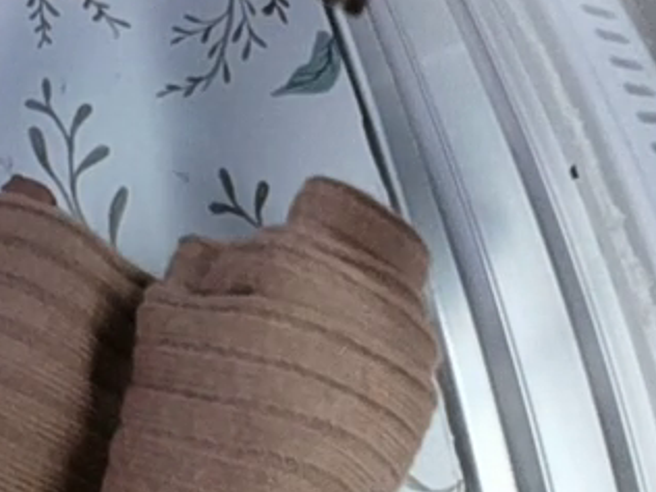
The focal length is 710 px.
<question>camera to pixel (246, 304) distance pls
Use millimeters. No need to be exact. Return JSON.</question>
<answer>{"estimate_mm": 88}</answer>
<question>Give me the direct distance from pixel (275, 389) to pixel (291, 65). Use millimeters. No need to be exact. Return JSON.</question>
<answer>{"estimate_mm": 101}</answer>
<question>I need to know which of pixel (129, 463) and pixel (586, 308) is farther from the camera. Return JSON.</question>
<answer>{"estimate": "pixel (586, 308)"}</answer>
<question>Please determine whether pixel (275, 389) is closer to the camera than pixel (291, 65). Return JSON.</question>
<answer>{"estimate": true}</answer>
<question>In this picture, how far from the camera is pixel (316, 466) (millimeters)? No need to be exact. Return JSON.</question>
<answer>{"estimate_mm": 78}</answer>
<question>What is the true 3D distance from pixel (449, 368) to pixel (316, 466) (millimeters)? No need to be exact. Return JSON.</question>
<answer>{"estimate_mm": 73}</answer>
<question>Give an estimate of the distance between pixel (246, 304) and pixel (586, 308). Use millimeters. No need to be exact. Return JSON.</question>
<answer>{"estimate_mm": 111}</answer>
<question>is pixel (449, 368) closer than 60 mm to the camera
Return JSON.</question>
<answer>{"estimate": false}</answer>
